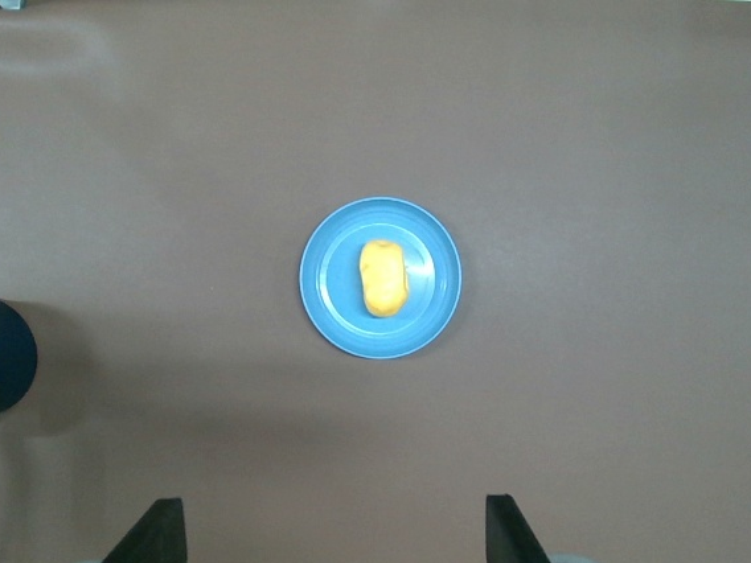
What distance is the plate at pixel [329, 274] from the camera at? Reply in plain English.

From the viewpoint of this photo, the plate at pixel [329, 274] is 64.2 cm away.

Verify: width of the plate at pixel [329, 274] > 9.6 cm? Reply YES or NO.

YES

